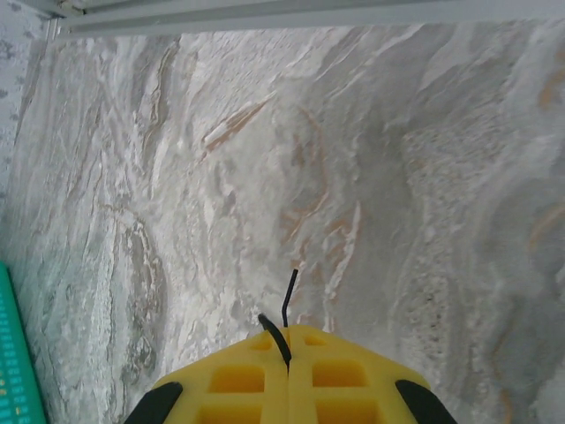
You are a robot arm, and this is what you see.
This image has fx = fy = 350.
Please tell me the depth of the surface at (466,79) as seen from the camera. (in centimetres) 11.7 cm
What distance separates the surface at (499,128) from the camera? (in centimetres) 11.0 cm
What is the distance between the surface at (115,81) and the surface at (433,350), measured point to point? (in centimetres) 29.9 cm
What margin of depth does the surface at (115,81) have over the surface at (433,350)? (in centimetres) 16.8 cm
